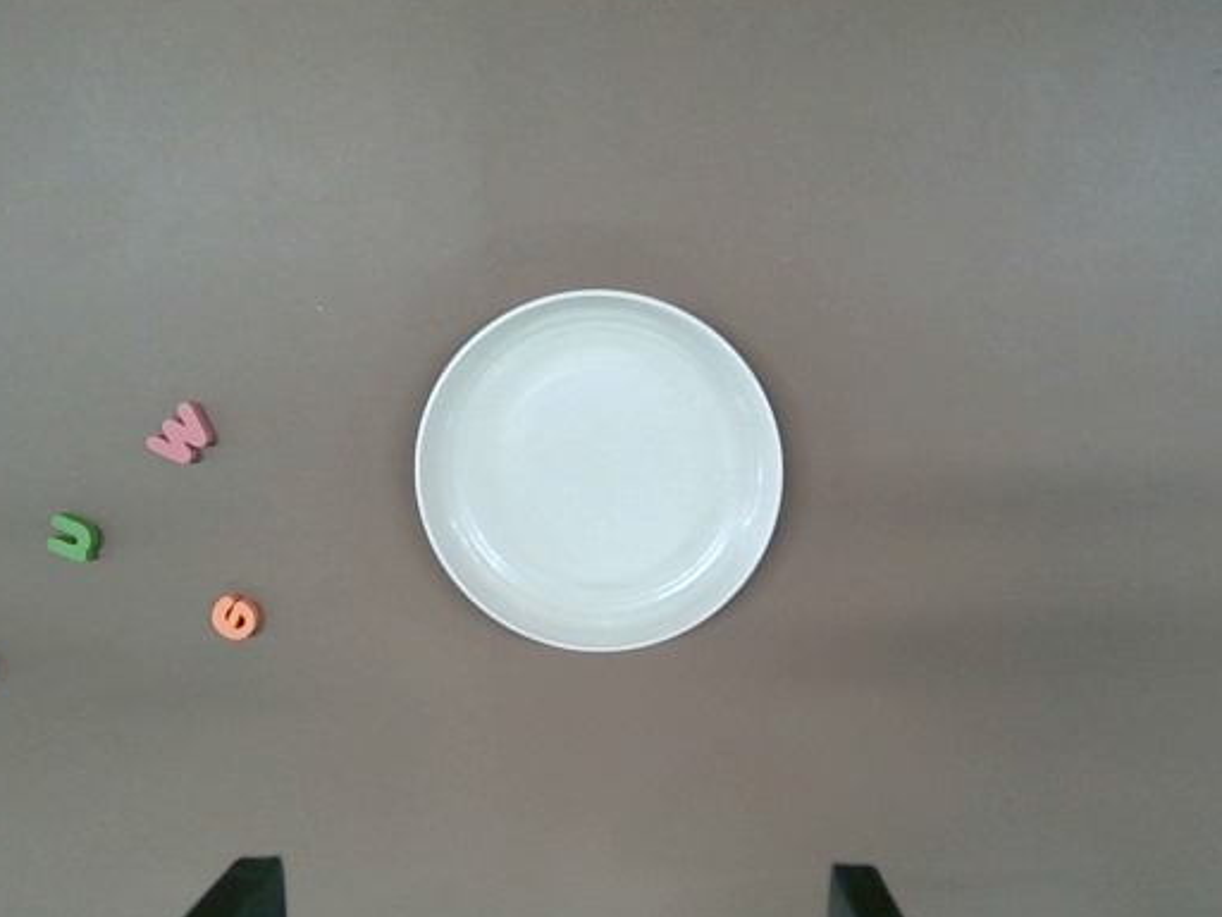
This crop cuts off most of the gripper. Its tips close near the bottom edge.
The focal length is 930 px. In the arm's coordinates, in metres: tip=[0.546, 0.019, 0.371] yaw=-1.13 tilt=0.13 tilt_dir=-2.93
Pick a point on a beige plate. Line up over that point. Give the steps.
Beige plate: at (600, 471)
Where the gripper would land: (619, 497)
Error right in the image ≈ -0.011 m
Error up in the image ≈ 0.015 m
Image right, in the arm's axes = (cos(yaw), sin(yaw)) = (cos(-1.13), sin(-1.13)) = (0.427, -0.904)
Image up, in the arm's axes = (-sin(yaw), cos(yaw)) = (0.904, 0.427)
Move = error right × image right + error up × image up = -0.011 × (0.427, -0.904) + 0.015 × (0.904, 0.427) = (0.009, 0.016) m
Goal = tip + move = (0.546, 0.019) + (0.009, 0.016) = (0.555, 0.035) m
Distance to move = √(0.009² + 0.016²) = 0.018 m
Lined up before moving (within 0.02 m)? 0.018 < 0.02, so yes
